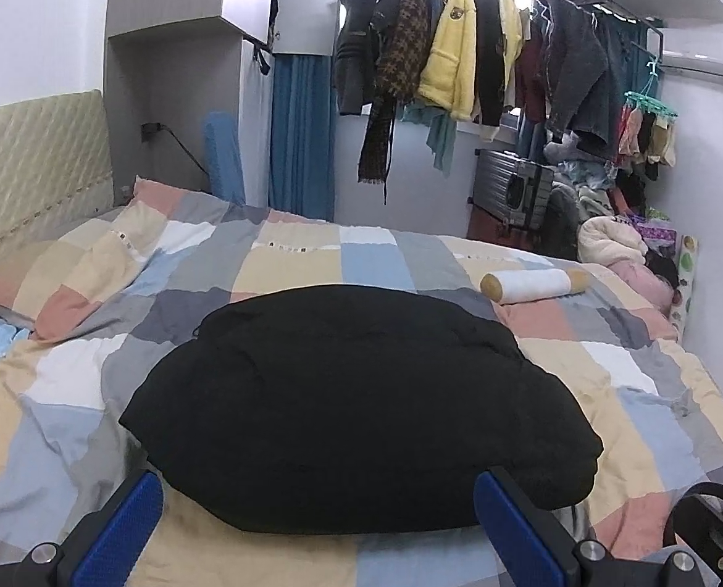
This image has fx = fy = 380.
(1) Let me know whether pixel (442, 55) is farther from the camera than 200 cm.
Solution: no
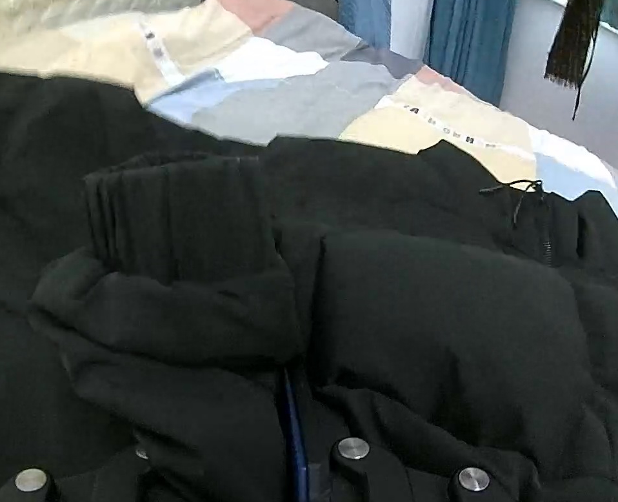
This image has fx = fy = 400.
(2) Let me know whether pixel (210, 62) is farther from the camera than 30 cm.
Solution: yes
